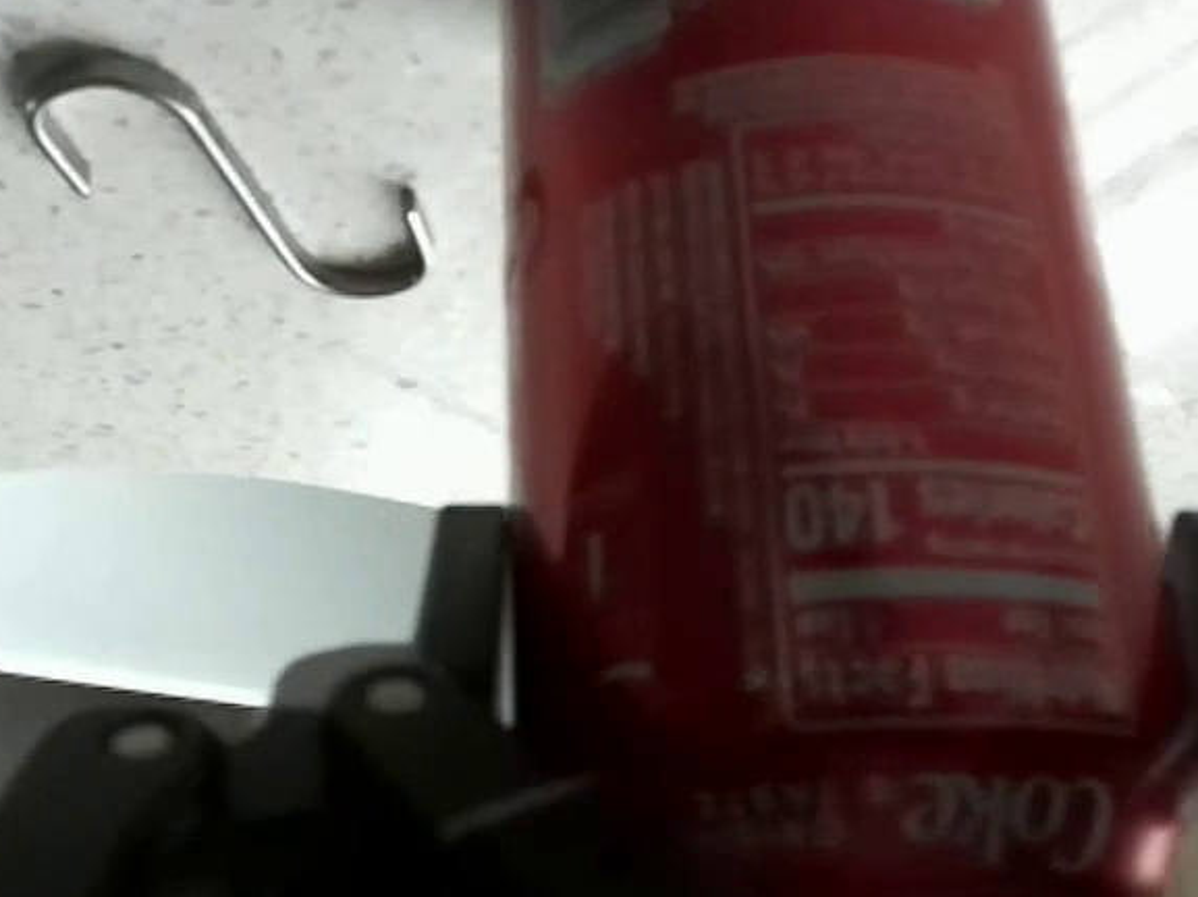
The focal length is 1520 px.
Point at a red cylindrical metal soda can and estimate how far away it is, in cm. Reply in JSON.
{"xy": [841, 667], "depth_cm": 12.5}
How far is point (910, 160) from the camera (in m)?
0.144
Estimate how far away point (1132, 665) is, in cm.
13.1
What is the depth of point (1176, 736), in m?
0.132
